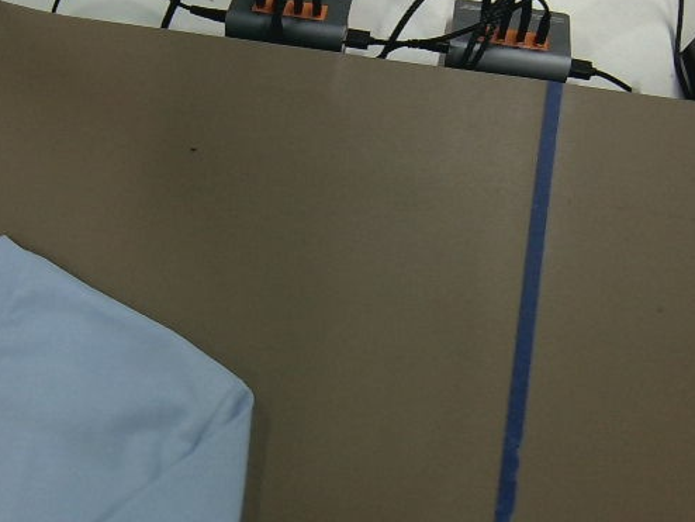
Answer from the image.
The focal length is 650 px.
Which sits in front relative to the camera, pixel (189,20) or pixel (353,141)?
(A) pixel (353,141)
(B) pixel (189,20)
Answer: A
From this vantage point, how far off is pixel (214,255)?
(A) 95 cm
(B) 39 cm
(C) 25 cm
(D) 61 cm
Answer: B
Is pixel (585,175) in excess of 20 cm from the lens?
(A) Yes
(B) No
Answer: A
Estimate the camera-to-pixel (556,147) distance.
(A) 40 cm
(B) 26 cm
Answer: A
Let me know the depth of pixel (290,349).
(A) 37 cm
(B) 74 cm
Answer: A
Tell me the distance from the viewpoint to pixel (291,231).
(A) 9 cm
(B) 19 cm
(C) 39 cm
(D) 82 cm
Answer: C
